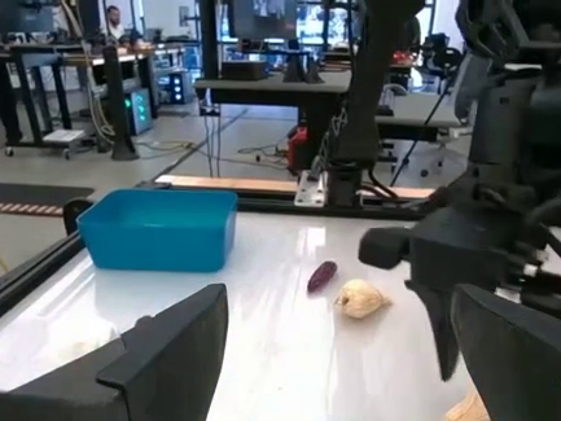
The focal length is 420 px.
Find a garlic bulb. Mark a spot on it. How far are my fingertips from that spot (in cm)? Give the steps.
Where the fingertips would meet: pixel (343, 310), depth ≈ 11.0 cm
Garlic bulb: pixel (359, 299), depth ≈ 44.0 cm
Forward = object depth - fingertip depth = 44.0 - 11.0 = 33.0 cm
Right of the fingertips ≈ 4.8 cm
Down from the fingertips ≈ 4.6 cm
Total distance = √(forward² + right² + down²) = √(33.0² + 4.8² + 4.6²) = 33.7 cm
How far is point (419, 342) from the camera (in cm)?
42.5
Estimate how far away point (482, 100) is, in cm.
25.6
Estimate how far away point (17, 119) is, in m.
4.164
